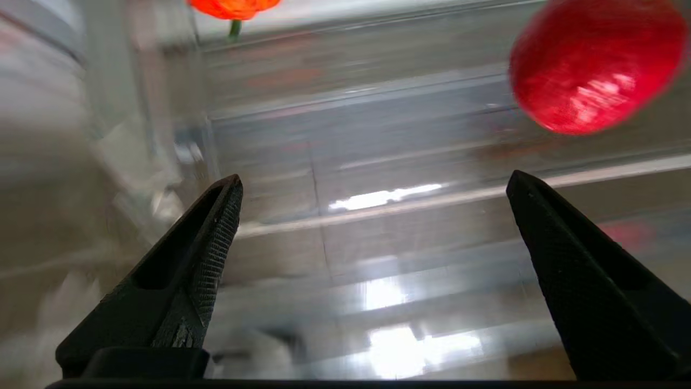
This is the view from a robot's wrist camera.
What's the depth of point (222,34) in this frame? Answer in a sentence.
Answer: From where the picture was taken, point (222,34) is about 12 in away.
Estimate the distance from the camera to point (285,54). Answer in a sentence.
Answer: The distance between the camera and point (285,54) comes out to 12 in.
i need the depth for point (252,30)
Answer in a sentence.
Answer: The distance from the camera to point (252,30) is 12 in.
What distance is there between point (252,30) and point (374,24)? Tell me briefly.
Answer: Straight-line distance, point (252,30) to point (374,24): 4 in.
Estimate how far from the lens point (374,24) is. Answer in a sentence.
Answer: The distance from the camera to point (374,24) is 12 in.
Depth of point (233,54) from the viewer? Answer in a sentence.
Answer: The range from the camera to point (233,54) is 12 in.
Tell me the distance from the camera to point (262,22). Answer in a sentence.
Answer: Point (262,22) sits 12 in from the camera.
